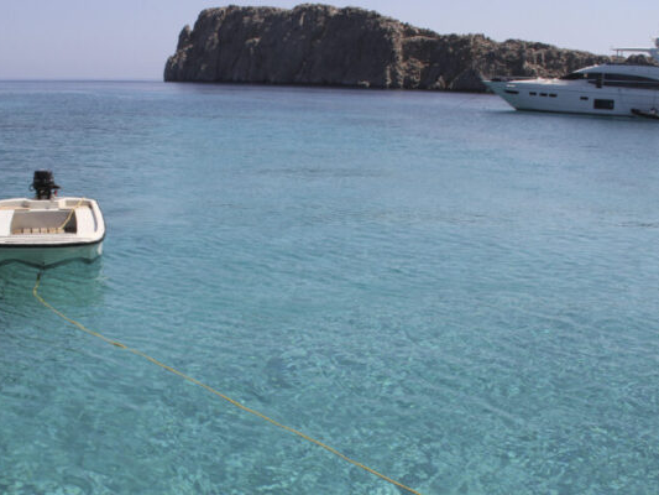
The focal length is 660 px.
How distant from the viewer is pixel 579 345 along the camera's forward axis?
1144 cm

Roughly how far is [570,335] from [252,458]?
654 cm

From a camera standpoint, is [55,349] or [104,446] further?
[55,349]

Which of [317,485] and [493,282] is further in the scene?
[493,282]

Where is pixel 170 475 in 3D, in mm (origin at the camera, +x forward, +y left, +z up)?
(7320, 1793, -2566)

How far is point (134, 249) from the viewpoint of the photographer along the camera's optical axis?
15.6 metres

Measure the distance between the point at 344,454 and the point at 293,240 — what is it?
9700 mm

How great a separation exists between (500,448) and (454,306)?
4867 millimetres

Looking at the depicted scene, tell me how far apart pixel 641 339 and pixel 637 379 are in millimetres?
1772

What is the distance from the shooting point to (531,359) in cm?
1079

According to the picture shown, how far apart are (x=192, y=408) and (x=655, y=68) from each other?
70.1 meters

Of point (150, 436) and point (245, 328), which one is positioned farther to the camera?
point (245, 328)

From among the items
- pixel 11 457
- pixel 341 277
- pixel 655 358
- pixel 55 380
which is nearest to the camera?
pixel 11 457

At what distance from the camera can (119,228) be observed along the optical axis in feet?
57.4

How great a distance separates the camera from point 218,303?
1242cm

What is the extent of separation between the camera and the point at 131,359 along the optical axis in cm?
993

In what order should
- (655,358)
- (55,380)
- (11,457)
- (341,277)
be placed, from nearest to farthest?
(11,457) → (55,380) → (655,358) → (341,277)

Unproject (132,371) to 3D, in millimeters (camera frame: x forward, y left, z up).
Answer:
(9557, 2899, -1835)

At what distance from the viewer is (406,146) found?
41631 millimetres

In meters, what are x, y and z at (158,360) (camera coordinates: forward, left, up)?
(9.94, 2.61, -1.73)

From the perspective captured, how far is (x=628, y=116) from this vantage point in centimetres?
6853

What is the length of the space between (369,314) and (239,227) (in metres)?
7.11

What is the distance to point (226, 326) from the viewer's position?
37.5 feet
